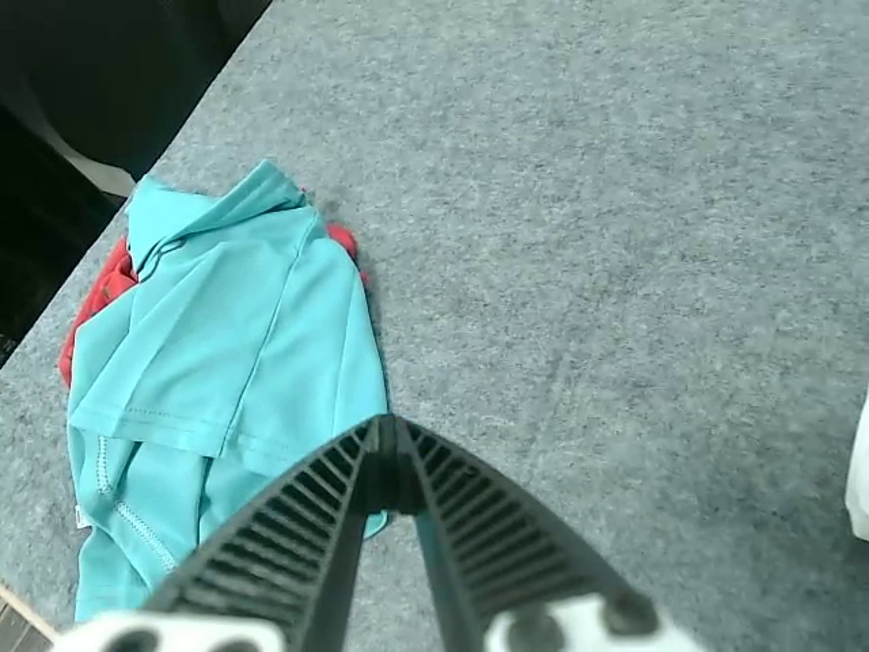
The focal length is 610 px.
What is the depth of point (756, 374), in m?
0.292
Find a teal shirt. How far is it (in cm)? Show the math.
Pixel: (217, 367)
Endpoints: (67, 398), (384, 377)
Size in the image = sqrt((384 - 67)^2 + (398 - 377)^2) = 318 px
True size ≈ 17.5 cm
Depth = focal length * true size / size in the image = 610 * 17.5 / 318 = 33.6 cm
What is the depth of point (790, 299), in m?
0.304
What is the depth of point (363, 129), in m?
0.451
